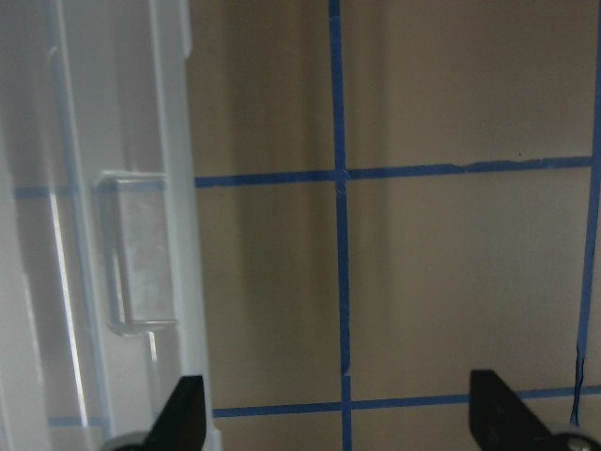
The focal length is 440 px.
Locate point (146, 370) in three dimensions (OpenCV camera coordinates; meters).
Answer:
(-0.157, 0.146, 0.439)

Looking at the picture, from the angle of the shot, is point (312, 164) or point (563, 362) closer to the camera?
point (312, 164)

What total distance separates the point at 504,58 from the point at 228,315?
34.7 cm

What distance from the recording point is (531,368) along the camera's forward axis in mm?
446

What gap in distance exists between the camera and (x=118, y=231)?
0.410 metres

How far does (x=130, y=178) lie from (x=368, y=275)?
241 mm

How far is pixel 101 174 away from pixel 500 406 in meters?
0.379

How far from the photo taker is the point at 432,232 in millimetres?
416

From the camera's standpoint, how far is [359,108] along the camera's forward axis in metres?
0.392

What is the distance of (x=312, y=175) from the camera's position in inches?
15.88

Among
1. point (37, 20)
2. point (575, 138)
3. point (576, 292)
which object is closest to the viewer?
point (37, 20)

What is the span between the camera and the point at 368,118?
394mm

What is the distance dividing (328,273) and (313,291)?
23 millimetres

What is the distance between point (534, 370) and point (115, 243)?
43.7 centimetres

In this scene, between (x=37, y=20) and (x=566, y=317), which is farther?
(x=566, y=317)

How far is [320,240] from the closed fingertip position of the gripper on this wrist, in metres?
0.259

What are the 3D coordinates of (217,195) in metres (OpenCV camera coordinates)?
(-0.079, -0.027, 0.405)

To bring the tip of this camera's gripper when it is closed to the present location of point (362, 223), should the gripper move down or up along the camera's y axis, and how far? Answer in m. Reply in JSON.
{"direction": "up", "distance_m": 0.060}

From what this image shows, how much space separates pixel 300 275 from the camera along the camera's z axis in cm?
42.2

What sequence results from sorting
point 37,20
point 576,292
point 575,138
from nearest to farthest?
1. point 37,20
2. point 575,138
3. point 576,292

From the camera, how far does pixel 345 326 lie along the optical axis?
1.423 feet

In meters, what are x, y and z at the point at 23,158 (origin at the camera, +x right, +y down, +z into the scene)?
(-0.254, -0.061, 0.395)

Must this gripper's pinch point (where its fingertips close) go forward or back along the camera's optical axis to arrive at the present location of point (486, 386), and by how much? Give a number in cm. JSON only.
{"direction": "back", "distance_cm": 2.7}

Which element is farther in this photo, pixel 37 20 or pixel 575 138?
pixel 575 138

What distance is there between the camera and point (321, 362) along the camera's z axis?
0.441m

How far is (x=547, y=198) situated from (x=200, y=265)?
33.4 cm

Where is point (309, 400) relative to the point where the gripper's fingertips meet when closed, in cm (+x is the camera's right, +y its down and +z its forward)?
(-0.5, 12.3, 28.9)
